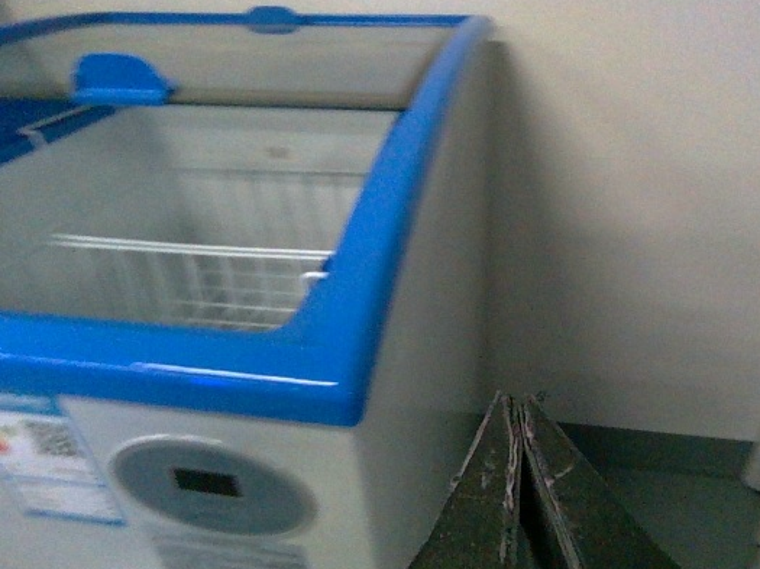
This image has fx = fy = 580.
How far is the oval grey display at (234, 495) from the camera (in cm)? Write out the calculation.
Real size: about 9.9 cm
Edge pixels: (119, 452), (305, 522)
Apparent size = sqrt((305 - 119)^2 + (522 - 452)^2) = 199 px
Distance = focal length * real size / apparent size = 580 * 9.9 / 199 = 28.9 cm
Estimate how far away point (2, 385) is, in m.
0.275
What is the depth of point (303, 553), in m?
0.311
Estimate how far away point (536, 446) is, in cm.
8.0
